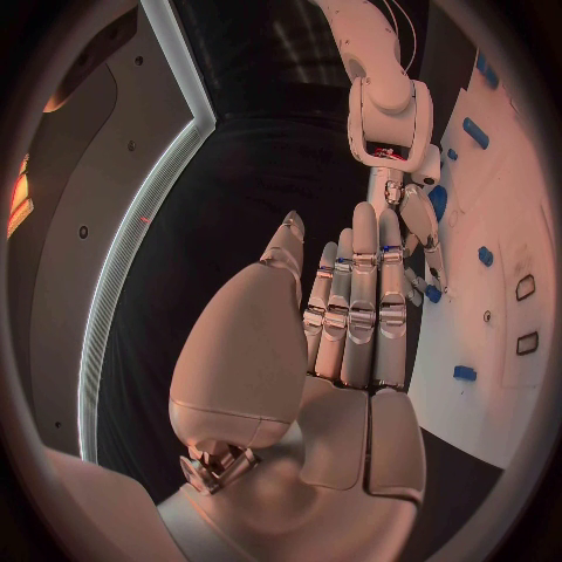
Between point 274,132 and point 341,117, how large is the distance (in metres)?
0.529

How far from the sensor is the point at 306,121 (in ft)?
3.250

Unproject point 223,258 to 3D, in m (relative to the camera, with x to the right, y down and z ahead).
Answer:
(-0.317, -0.101, 0.797)

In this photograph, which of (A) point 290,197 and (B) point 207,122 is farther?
(B) point 207,122

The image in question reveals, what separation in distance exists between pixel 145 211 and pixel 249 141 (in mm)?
926

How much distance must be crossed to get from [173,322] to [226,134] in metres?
1.287

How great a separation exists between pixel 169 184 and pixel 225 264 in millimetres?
908

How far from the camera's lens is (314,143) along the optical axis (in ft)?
2.980

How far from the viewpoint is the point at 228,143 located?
1.069 m

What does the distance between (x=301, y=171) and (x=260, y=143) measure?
41.8cm

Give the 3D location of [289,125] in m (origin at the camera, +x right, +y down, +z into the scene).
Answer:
(0.047, -0.960, 0.999)

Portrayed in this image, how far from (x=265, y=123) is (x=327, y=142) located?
0.554m

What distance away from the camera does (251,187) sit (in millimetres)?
888

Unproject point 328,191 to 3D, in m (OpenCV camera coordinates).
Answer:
(0.243, -0.395, 0.793)

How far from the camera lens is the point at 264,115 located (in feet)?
3.549

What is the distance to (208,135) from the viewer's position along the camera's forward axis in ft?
3.872

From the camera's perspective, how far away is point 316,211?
77.5 cm

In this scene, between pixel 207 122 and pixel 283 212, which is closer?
pixel 283 212

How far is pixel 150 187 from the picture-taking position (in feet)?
2.938

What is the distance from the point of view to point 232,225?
2.755 feet

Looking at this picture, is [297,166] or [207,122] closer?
[297,166]
